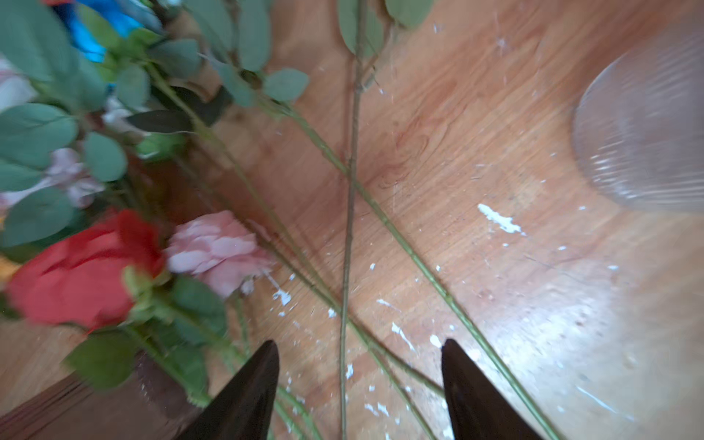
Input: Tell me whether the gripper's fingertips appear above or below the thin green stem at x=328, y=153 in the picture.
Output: below
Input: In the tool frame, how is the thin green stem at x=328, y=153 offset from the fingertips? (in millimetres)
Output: left 20, then up 41, then forward 125
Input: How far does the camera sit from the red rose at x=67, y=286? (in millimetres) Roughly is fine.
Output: 137
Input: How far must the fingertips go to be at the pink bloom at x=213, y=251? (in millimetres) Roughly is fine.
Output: 128
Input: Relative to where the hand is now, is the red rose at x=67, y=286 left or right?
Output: left
